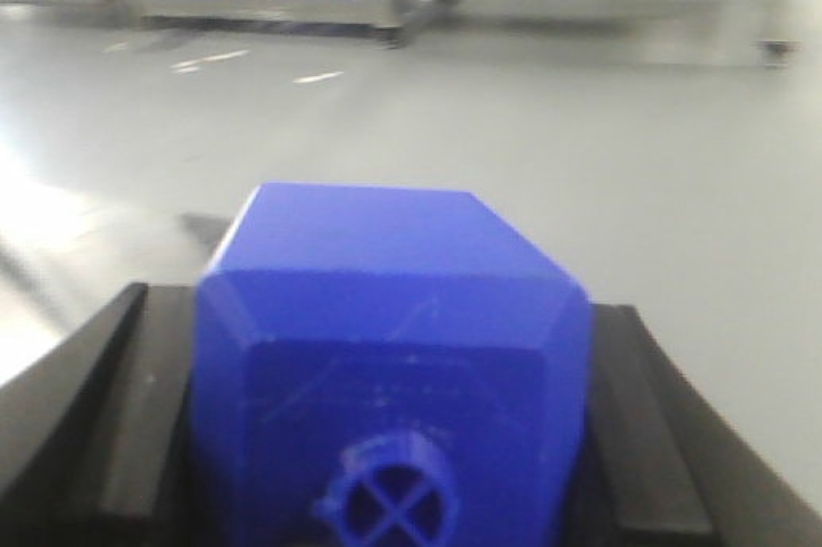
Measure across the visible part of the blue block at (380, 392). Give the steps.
True size: about 4.3 cm
Edge pixels: (192, 383), (583, 402)
Size in pixels = sqrt((583 - 192)^2 + (402 - 383)^2) = 391 px
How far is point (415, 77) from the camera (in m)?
2.875
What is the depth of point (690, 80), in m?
2.568
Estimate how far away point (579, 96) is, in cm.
255.9
